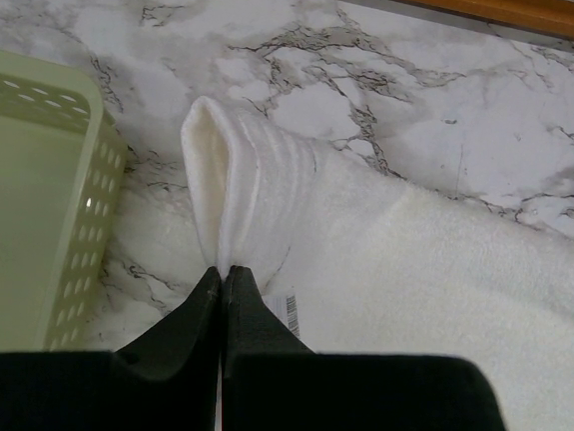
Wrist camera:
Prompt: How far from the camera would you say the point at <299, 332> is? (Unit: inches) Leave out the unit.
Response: 10.6

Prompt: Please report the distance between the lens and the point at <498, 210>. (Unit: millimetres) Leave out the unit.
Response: 297

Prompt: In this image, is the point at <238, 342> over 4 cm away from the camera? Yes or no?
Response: yes

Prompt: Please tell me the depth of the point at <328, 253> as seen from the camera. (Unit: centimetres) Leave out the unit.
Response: 26.9

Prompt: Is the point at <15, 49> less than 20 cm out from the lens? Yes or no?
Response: no

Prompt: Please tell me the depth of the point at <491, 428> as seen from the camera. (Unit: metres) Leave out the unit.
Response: 0.032

